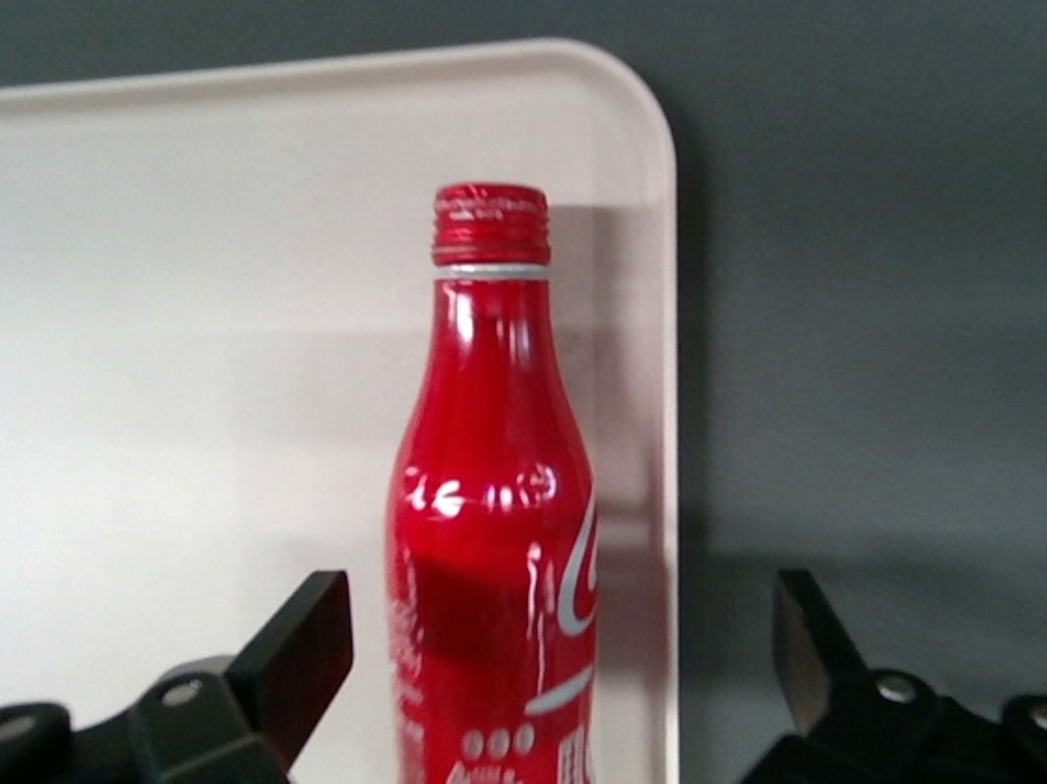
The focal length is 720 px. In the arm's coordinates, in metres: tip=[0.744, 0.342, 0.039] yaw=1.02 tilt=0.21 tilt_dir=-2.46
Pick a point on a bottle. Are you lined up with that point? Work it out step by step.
Bottle: at (489, 523)
Spot straight below the gripper: (560, 575)
Error right in the image ≈ -0.013 m
Error up in the image ≈ 0.014 m
Image right, in the arm's axes = (cos(yaw), sin(yaw)) = (cos(1.02), sin(1.02)) = (0.523, 0.852)
Image up, in the arm's axes = (-sin(yaw), cos(yaw)) = (-0.852, 0.523)
Move = error right × image right + error up × image up = -0.013 × (0.523, 0.852) + 0.014 × (-0.852, 0.523) = (-0.019, -0.004) m
Goal = tip + move = (0.744, 0.342) + (-0.019, -0.004) = (0.725, 0.338) m
Distance to move = √((-0.019)² + (-0.004)²) = 0.019 m
Lined up (within 0.02 m)? 0.019 < 0.02, so yes
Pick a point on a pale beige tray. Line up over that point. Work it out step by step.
Pale beige tray: at (211, 234)
Spot straight below the gripper: (560, 575)
Error right in the image ≈ -0.124 m
Error up in the image ≈ 0.083 m
Image right, in the arm's axes = (cos(yaw), sin(yaw)) = (cos(1.02), sin(1.02)) = (0.523, 0.852)
Image up, in the arm's axes = (-sin(yaw), cos(yaw)) = (-0.852, 0.523)
Move = error right × image right + error up × image up = -0.124 × (0.523, 0.852) + 0.083 × (-0.852, 0.523) = (-0.136, -0.062) m
Goal = tip + move = (0.744, 0.342) + (-0.136, -0.062) = (0.608, 0.280) m
Distance to move = √((-0.136)² + (-0.062)²) = 0.149 m
Lined up before the move (within 0.02 m)? 0.149 ≥ 0.02, so no
